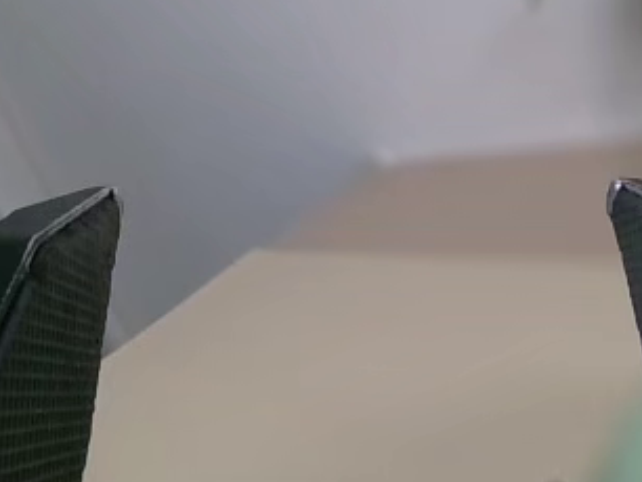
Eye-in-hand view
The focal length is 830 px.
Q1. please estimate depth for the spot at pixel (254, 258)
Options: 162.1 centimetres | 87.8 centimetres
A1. 87.8 centimetres

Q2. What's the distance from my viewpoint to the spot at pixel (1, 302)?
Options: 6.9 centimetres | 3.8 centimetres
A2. 6.9 centimetres

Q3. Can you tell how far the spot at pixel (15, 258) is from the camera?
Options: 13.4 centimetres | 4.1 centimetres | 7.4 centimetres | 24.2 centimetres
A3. 7.4 centimetres

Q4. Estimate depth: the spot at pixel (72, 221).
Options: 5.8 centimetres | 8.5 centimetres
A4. 8.5 centimetres

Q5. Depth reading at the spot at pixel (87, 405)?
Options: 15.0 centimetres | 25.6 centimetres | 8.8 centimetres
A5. 8.8 centimetres

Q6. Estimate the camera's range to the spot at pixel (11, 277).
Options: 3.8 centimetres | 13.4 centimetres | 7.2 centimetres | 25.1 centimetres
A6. 7.2 centimetres

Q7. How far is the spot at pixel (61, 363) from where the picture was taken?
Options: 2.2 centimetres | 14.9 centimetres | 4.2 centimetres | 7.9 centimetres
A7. 7.9 centimetres

